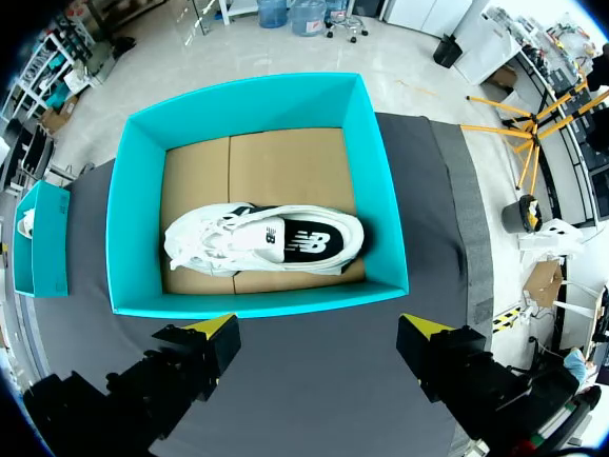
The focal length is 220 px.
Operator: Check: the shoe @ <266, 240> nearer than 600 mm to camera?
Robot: yes
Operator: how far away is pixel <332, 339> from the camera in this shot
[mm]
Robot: 329 mm
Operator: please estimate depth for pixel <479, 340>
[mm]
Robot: 54 mm
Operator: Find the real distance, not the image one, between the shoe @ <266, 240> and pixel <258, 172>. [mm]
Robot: 158 mm
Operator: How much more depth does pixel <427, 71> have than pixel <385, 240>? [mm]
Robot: 1132 mm
